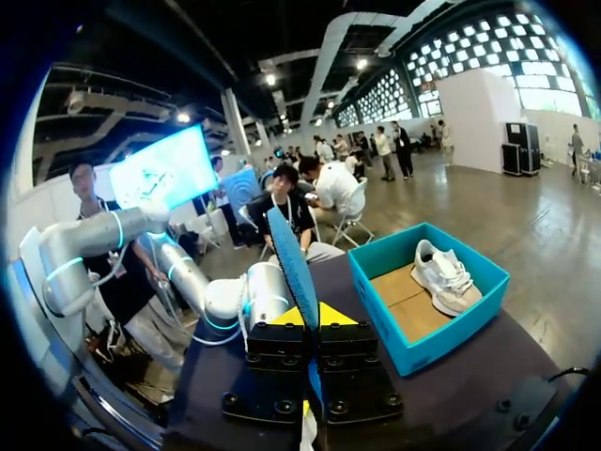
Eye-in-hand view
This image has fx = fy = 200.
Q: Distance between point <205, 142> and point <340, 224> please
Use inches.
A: ~66 in.
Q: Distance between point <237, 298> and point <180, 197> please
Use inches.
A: ~60 in.
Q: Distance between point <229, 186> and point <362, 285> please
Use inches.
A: ~115 in.
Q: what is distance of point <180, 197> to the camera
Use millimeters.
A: ~1460 mm.
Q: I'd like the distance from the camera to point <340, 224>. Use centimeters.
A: ~224 cm.
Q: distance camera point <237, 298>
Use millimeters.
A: ~413 mm.
